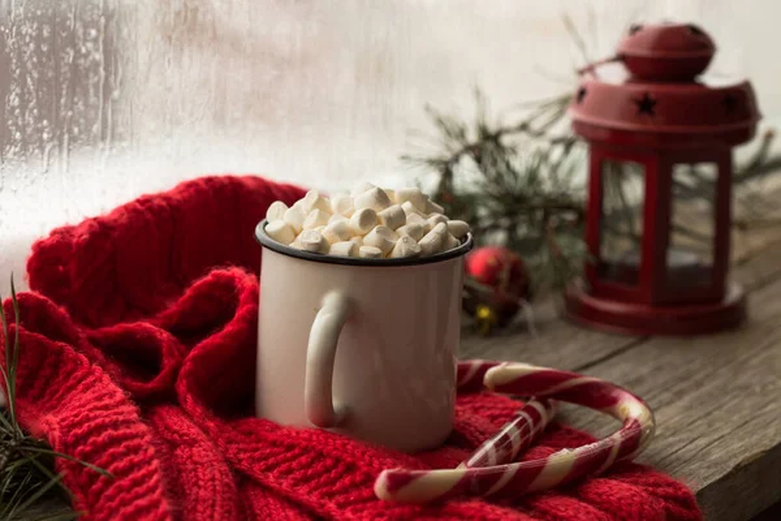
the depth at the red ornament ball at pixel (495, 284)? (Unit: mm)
876
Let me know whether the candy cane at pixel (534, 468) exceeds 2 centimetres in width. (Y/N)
Y
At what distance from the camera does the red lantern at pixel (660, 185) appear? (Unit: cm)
85.3
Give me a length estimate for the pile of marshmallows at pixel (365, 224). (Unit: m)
0.076
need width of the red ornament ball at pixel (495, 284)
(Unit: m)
0.039
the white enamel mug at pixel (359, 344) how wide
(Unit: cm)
8.0
